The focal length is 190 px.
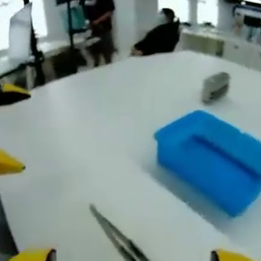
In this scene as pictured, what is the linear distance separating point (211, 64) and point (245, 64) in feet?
6.094

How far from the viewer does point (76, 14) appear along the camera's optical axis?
1449mm

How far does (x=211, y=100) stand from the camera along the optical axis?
1.548 feet

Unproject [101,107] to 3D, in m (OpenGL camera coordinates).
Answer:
(-0.074, 0.059, -0.476)

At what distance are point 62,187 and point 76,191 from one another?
2.6cm

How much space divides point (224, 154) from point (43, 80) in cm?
84.4

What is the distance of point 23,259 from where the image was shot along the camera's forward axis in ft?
0.238

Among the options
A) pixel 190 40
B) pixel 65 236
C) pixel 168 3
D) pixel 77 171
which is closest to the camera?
pixel 65 236

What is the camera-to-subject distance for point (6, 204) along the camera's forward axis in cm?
23.7

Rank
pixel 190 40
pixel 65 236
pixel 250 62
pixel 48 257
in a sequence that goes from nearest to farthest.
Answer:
pixel 48 257 → pixel 65 236 → pixel 250 62 → pixel 190 40

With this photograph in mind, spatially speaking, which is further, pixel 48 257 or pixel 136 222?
pixel 136 222

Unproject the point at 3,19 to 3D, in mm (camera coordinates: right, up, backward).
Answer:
(-2490, 2342, -2683)

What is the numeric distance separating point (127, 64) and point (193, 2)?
5.613 metres

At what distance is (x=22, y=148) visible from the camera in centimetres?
35.7

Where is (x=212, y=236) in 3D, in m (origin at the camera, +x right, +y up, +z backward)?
(0.102, -0.125, -0.189)

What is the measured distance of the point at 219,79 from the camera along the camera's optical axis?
45.3 cm

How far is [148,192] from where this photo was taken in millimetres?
254

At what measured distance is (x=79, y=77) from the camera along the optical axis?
712mm

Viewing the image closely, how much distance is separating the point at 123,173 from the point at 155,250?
13.2cm

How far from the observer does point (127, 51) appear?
3.834 meters

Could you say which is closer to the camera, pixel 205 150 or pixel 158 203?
pixel 158 203

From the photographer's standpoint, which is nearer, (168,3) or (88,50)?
(88,50)

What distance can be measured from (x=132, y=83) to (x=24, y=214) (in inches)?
19.65
